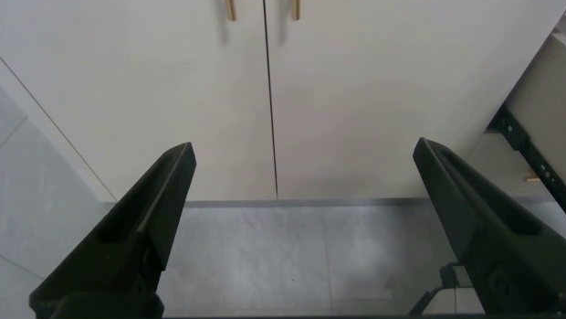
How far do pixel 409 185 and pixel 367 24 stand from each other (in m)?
0.394

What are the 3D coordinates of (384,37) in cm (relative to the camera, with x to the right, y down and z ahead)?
(13.7, -16.5, 40.2)

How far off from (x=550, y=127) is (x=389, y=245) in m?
0.417

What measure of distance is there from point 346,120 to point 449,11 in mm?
209

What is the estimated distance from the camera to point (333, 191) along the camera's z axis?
67.3 centimetres

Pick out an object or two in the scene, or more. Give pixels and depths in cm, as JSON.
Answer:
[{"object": "closed cabinet doors", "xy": [264, 90], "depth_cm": 46.4}]

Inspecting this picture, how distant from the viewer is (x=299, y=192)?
2.212 feet

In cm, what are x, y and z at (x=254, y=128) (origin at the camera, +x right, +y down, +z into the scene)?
(-5.1, -5.5, 52.6)

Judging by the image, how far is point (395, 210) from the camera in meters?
0.798

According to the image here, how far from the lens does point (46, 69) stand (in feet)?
1.431

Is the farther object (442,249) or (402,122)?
(442,249)

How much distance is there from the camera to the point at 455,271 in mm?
508

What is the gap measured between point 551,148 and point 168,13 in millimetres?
563

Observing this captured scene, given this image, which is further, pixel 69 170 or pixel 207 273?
pixel 207 273

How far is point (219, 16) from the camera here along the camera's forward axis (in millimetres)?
380

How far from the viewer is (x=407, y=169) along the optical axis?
24.38 inches

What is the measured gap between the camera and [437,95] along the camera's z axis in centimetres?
47.7

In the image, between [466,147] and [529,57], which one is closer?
[529,57]
